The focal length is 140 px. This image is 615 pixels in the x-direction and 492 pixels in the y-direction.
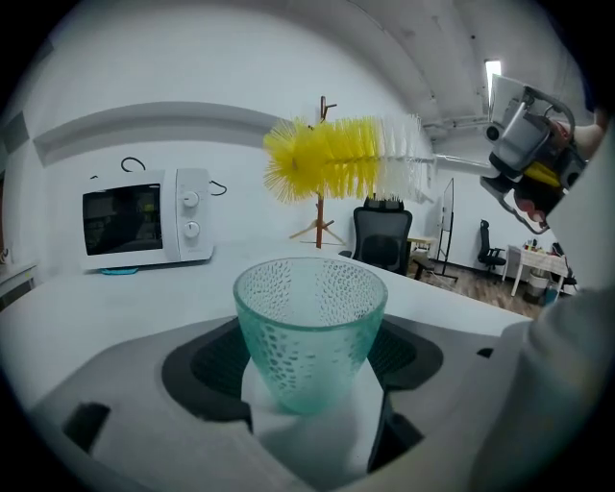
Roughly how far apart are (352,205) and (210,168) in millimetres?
1103

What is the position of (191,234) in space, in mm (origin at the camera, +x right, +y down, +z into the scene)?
(-284, -25, 299)

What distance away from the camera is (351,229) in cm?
128.1

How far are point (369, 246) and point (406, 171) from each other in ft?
4.025

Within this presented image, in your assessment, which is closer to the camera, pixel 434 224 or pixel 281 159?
pixel 281 159

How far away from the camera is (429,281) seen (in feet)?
5.862

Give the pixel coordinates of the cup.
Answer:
(310, 327)

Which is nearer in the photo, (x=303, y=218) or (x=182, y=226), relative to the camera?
(x=182, y=226)

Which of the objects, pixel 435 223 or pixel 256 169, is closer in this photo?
pixel 256 169

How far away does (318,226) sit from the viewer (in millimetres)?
862

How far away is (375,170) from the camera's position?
0.238ft

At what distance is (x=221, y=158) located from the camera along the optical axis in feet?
2.162

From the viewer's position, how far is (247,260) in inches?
15.64

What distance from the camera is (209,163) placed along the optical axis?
2.068 ft

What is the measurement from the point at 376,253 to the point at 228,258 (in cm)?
112.2

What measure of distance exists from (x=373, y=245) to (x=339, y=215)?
387mm

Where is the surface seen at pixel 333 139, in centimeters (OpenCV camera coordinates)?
(1.6, -6.6, 7.8)

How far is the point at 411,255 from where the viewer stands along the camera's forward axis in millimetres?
2401

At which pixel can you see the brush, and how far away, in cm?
[337,154], 7.9 cm
